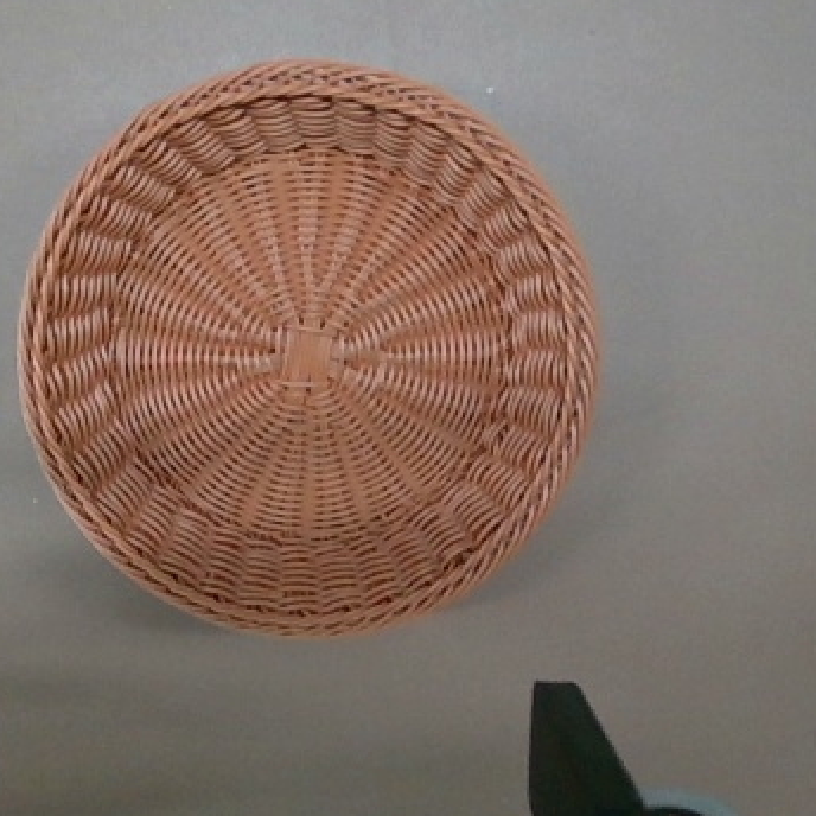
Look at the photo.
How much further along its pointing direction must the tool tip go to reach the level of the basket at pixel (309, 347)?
35.2 cm.
